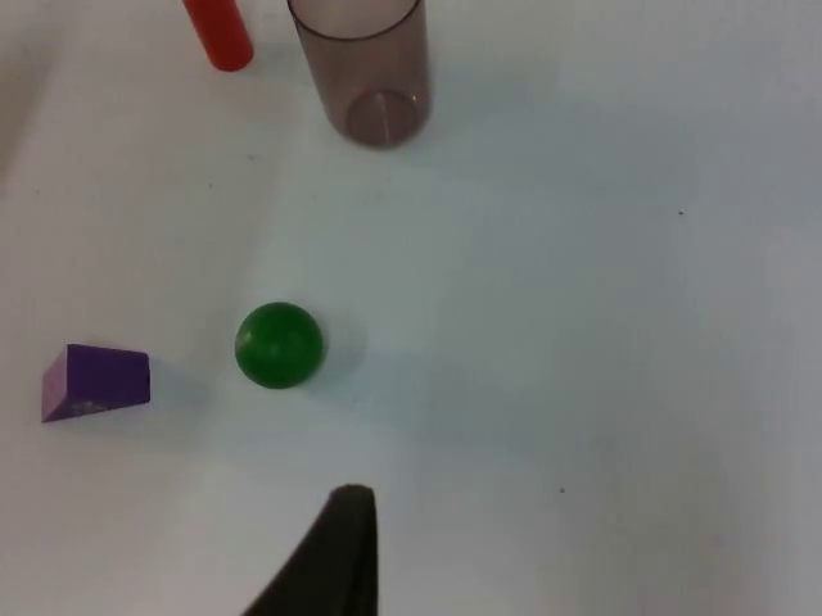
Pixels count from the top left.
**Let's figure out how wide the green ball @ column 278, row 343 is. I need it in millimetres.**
Close to 43 millimetres.

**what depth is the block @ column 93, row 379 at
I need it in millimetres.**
Roughly 398 millimetres.

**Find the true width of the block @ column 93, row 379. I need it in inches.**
About 1.3 inches, judging by the image.

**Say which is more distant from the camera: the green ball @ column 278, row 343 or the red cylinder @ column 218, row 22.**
The red cylinder.

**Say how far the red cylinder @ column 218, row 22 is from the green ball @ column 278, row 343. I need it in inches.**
Best guess: 8.5 inches.

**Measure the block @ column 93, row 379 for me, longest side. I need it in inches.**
It's 2.1 inches long.

